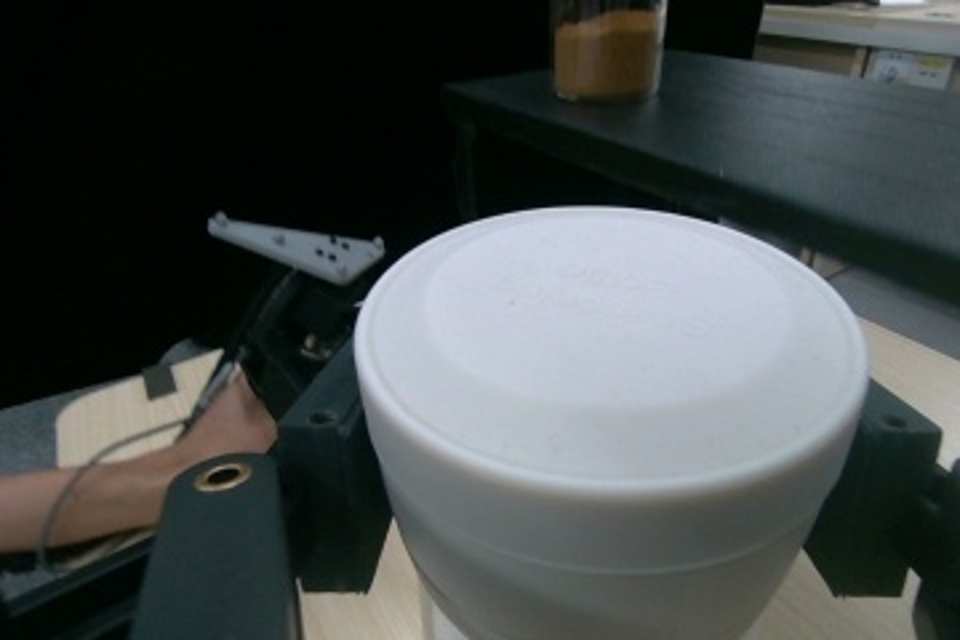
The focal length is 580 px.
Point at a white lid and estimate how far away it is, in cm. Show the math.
Location: (601, 345)
Edge pixels: (358, 346), (862, 346)
Span in pixels = 862 - 358 = 504 px
Physical span ≈ 6.0 cm
Distance from the camera = focal length × physical span / span in pixels = 580 × 6.0 / 504 = 6.9 cm
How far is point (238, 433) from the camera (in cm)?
30.1
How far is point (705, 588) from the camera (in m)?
0.061
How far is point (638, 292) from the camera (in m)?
0.077
